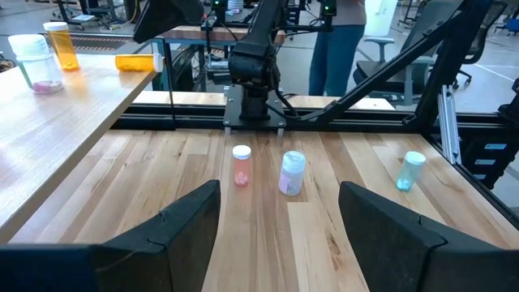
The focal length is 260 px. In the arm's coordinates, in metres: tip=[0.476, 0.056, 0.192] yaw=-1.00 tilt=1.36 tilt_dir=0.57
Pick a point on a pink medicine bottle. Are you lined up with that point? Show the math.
Pink medicine bottle: at (240, 150)
Spot straight below the gripper: below the image
Offset right in the image ~ -0.038 m
Offset up in the image ~ 0.237 m
Image right, in the arm's axes = (cos(yaw), sin(yaw)) = (cos(-1.00), sin(-1.00)) = (0.540, -0.841)
Image up, in the arm's axes = (-sin(yaw), cos(yaw)) = (0.841, 0.540)
Move = offset right * image right + offset up * image up = -0.038 * (0.540, -0.841) + 0.237 * (0.841, 0.540) = (0.179, 0.160) m
Goal = tip + move = (0.476, 0.056) + (0.179, 0.160) = (0.655, 0.216) m
Distance to move = sqrt(0.179**2 + 0.160**2) = 0.240 m
Lined up (within 0.02 m)? 0.240 >= 0.02, so no
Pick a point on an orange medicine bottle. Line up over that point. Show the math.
Orange medicine bottle: at (148, 63)
Spot straight below the gripper: below the image
Offset right in the image ~ -0.183 m
Offset up in the image ~ 0.324 m
Image right, in the arm's axes = (cos(yaw), sin(yaw)) = (cos(-1.00), sin(-1.00)) = (0.540, -0.841)
Image up, in the arm's axes = (-sin(yaw), cos(yaw)) = (0.841, 0.540)
Move = offset right * image right + offset up * image up = -0.183 * (0.540, -0.841) + 0.324 * (0.841, 0.540) = (0.174, 0.329) m
Goal = tip + move = (0.476, 0.056) + (0.174, 0.329) = (0.650, 0.385) m
Distance to move = sqrt(0.174**2 + 0.329**2) = 0.372 m
Lined up before moving (within 0.02 m)? 0.372 >= 0.02, so no
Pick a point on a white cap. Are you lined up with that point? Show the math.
White cap: at (415, 157)
Spot straight below the gripper: below the image
Offset right in the image ~ 0.218 m
Offset up in the image ~ 0.236 m
Image right, in the arm's axes = (cos(yaw), sin(yaw)) = (cos(-1.00), sin(-1.00)) = (0.540, -0.841)
Image up, in the arm's axes = (-sin(yaw), cos(yaw)) = (0.841, 0.540)
Move = offset right * image right + offset up * image up = 0.218 * (0.540, -0.841) + 0.236 * (0.841, 0.540) = (0.316, -0.056) m
Goal = tip + move = (0.476, 0.056) + (0.316, -0.056) = (0.792, 0.000) m
Distance to move = sqrt(0.316**2 + (-0.056)**2) = 0.321 m
Lined up (within 0.02 m)? 0.321 >= 0.02, so no
